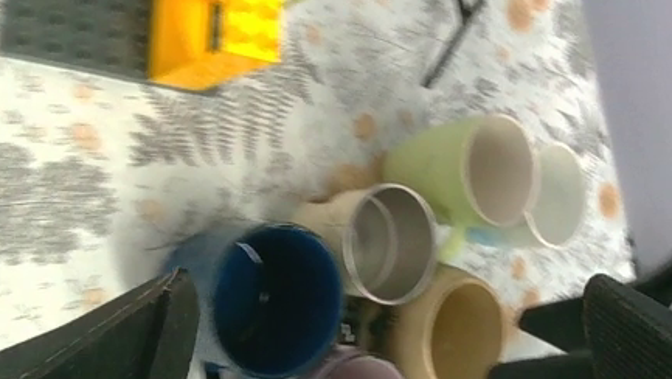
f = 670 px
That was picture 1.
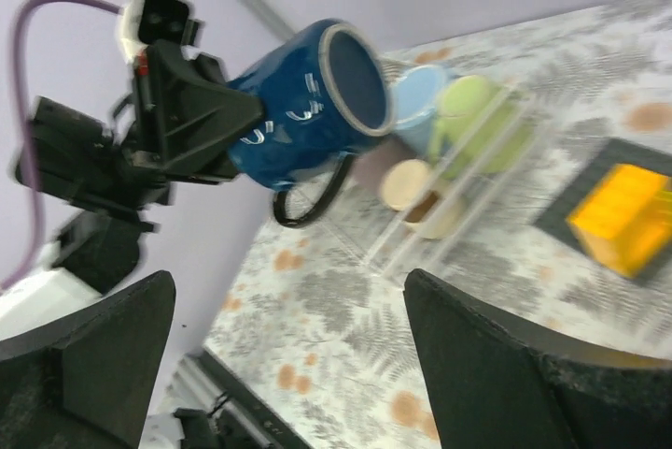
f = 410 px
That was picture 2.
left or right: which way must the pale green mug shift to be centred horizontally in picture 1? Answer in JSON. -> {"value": "left"}
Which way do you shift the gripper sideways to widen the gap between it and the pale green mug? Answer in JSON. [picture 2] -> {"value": "left"}
